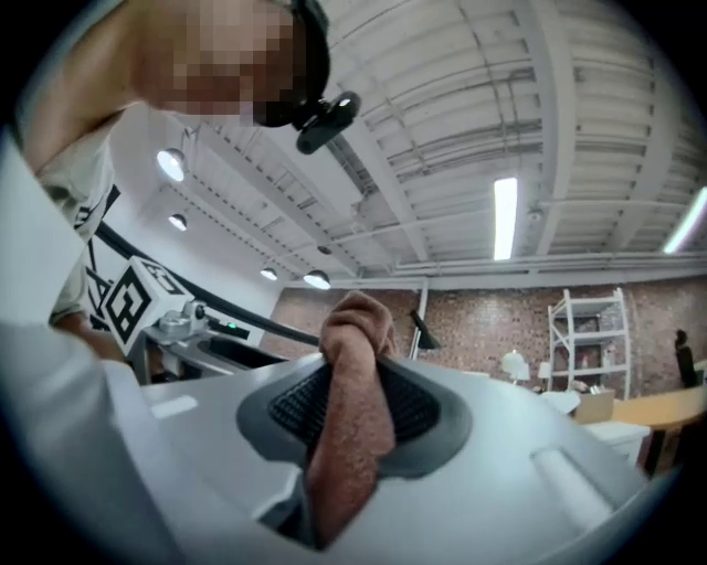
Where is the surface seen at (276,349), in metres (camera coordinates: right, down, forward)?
(-2.526, 2.370, 4.834)

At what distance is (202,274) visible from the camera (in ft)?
13.305

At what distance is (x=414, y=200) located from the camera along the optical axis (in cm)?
217.3

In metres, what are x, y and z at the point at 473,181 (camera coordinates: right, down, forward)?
(1.408, -1.126, 1.590)

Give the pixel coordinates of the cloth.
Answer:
[351, 419]

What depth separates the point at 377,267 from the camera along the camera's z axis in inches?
166.83

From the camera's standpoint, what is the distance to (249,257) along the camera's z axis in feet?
17.113

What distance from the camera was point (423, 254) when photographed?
275.5cm

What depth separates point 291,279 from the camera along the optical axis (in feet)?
20.833

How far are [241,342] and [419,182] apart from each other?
2.354 metres

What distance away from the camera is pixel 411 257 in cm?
337.7

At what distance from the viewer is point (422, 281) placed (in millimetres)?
3150

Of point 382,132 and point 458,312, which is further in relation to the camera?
point 458,312

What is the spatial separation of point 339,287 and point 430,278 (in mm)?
2478

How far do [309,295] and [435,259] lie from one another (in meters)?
3.922

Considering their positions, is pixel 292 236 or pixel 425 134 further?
pixel 292 236

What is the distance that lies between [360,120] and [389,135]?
348 mm

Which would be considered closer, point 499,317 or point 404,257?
point 499,317
